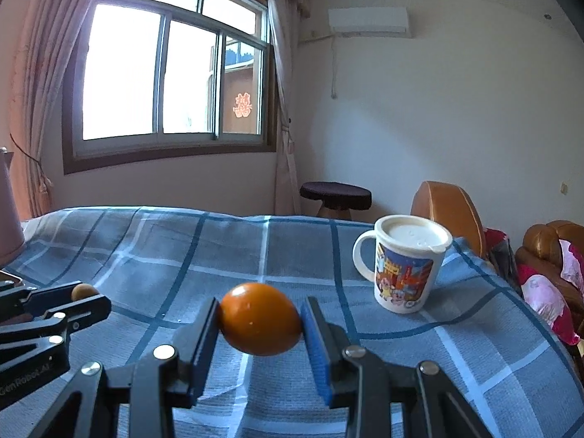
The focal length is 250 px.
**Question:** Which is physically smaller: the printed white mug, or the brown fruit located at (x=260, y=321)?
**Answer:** The brown fruit

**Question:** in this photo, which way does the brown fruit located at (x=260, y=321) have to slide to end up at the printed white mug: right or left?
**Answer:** Right

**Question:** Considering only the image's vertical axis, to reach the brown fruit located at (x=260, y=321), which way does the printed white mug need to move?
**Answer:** Down

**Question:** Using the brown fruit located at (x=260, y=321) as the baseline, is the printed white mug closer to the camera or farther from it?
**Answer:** Farther

